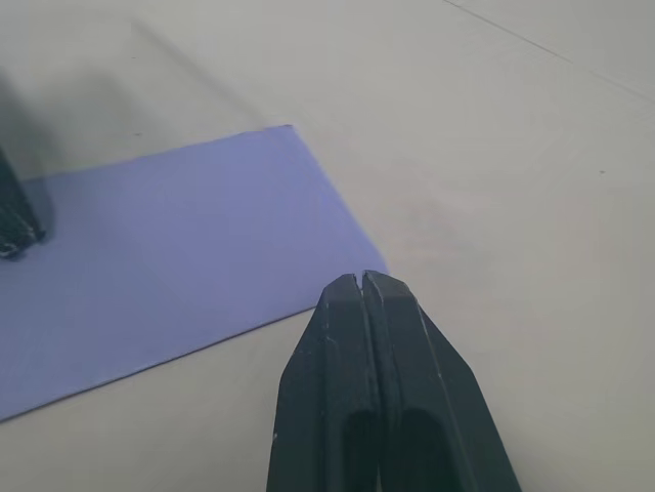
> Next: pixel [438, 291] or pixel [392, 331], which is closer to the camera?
pixel [392, 331]
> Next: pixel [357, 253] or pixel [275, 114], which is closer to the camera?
pixel [357, 253]
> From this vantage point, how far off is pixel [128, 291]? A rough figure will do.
about 10 cm
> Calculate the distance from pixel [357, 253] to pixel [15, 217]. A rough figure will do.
about 9 cm
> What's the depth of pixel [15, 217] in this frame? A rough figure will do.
about 10 cm
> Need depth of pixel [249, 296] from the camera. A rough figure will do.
about 10 cm
